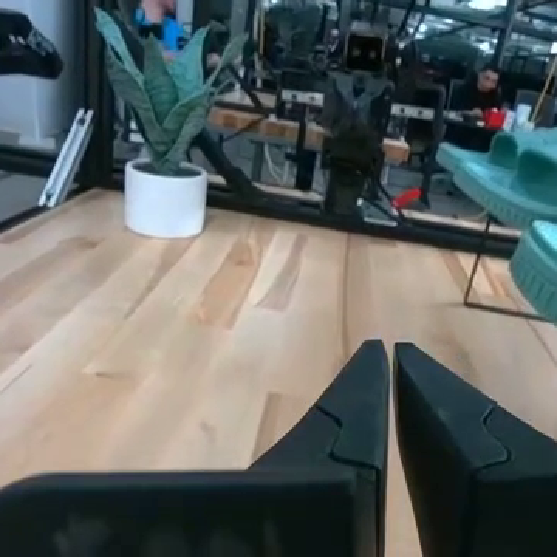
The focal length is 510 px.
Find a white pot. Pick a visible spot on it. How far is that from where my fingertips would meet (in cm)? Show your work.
Where the fingertips would meet: at (402, 360), depth ≈ 10.9 cm
White pot: at (164, 198), depth ≈ 58.8 cm
Forward = object depth - fingertip depth = 58.8 - 10.9 = 47.9 cm
Right of the fingertips ≈ -23.1 cm
Down from the fingertips ≈ -10.6 cm
Straight-line distance = √(forward² + right² + down²) = √(47.9² + (-23.1)² + (-10.6)²) = 54.2 cm
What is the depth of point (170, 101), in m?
0.57
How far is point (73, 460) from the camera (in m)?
0.28
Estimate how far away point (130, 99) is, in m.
0.55
